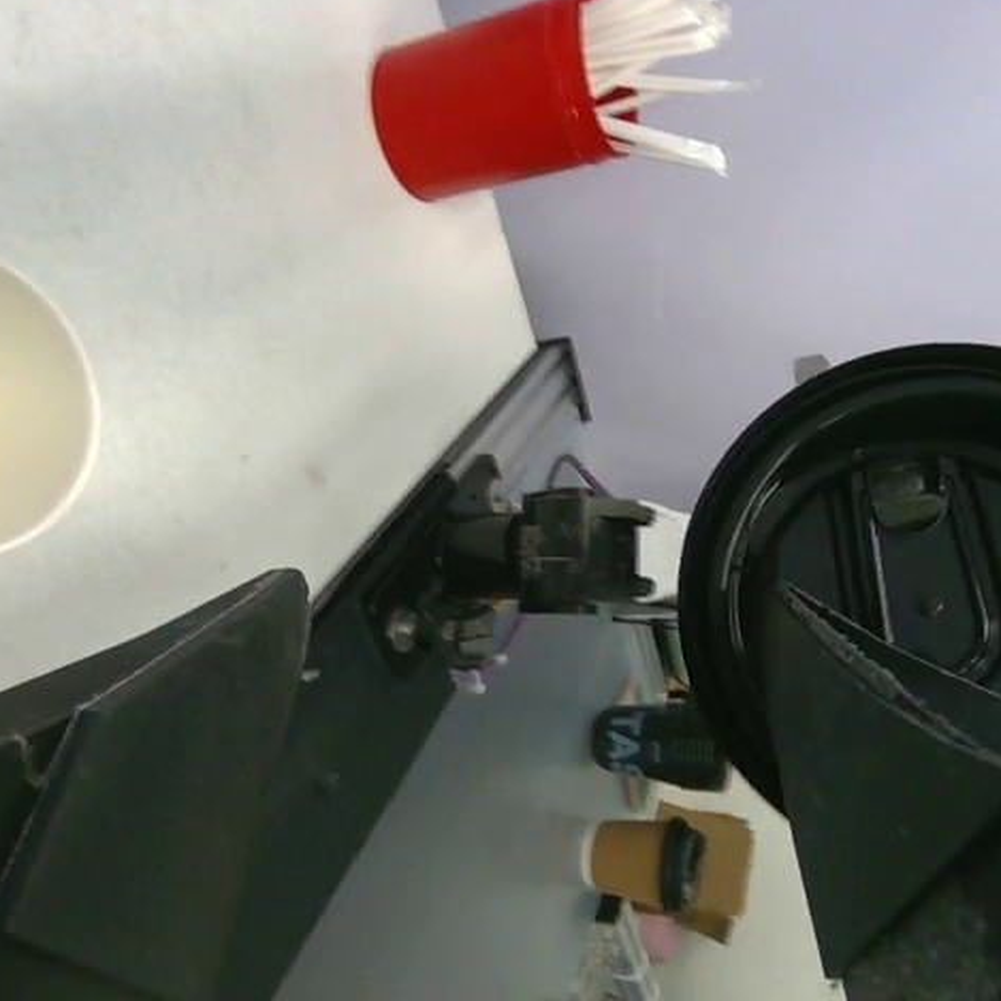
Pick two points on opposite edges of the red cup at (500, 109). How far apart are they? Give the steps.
True size ≈ 10.1 cm
Opposite edges: (480, 19), (516, 179)
Size in pixels = √((516 - 480)² + (179 - 19)²) = 164 px
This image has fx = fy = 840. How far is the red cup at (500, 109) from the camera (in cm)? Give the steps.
Distance from the camera = focal length · true size / size in pixels = 840 · 10.1 / 164 = 51.7 cm
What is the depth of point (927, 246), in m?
0.676
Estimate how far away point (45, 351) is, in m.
0.257
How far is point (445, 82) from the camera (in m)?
0.535
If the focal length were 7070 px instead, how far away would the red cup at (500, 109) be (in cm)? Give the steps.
Distance from the camera = focal length · true size / size in pixels = 7070 · 10.1 / 164 = 435.4 cm
